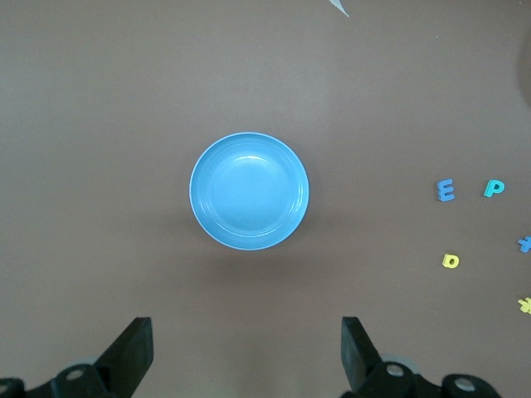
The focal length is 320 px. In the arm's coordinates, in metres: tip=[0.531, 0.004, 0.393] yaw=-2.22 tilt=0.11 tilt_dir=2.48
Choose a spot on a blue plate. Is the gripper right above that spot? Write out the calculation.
Blue plate: pixel (248, 202)
Spot straight below the gripper: (262, 193)
Offset right in the image ≈ -0.024 m
Offset up in the image ≈ -0.016 m
Image right, in the arm's axes = (cos(yaw), sin(yaw)) = (cos(-2.22), sin(-2.22)) = (-0.605, -0.797)
Image up, in the arm's axes = (-sin(yaw), cos(yaw)) = (0.797, -0.605)
Move = offset right · image right + offset up · image up = -0.024 · (-0.605, -0.797) + (-0.016) · (0.797, -0.605) = (0.002, 0.029) m
Goal = tip + move = (0.531, 0.004) + (0.002, 0.029) = (0.533, 0.033) m
Distance to move = √(0.002² + 0.029²) = 0.029 m
Lined up (within 0.02 m)? 0.029 ≥ 0.02, so no
